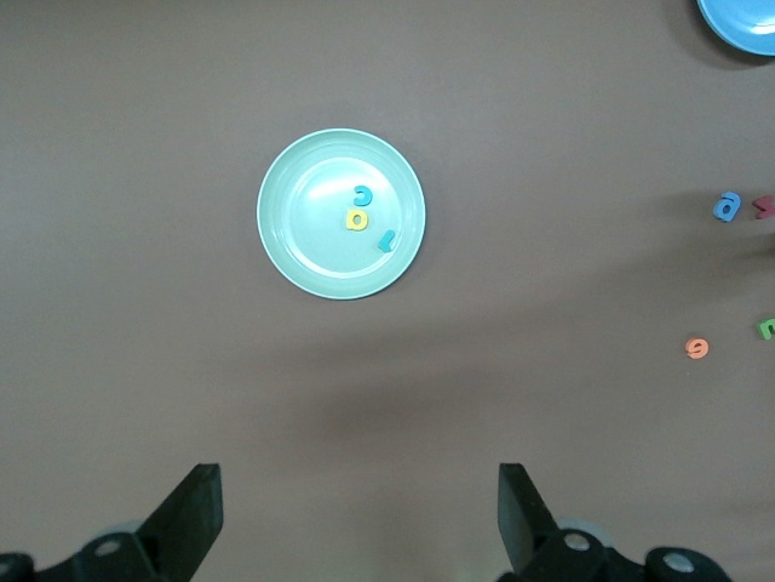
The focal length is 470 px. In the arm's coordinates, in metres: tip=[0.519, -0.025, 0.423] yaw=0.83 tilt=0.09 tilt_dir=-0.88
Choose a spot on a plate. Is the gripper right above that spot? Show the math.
Plate: pixel (340, 209)
Going straight down, the gripper lands at: (386, 286)
Error right in the picture: about -0.052 m
Error up in the picture: about 0.093 m
Picture right, in the arm's axes = (cos(yaw), sin(yaw)) = (cos(0.83), sin(0.83)) = (0.675, 0.738)
Picture up, in the arm's axes = (-sin(yaw), cos(yaw)) = (-0.738, 0.675)
Move = error right * picture right + error up * picture up = -0.052 * (0.675, 0.738) + 0.093 * (-0.738, 0.675) = (-0.104, 0.024) m
Goal = tip + move = (0.519, -0.025) + (-0.104, 0.024) = (0.415, -0.001) m
Distance to move = sqrt((-0.104)^2 + 0.024^2) = 0.107 m
Lined up (within 0.02 m)? 0.107 >= 0.02, so no
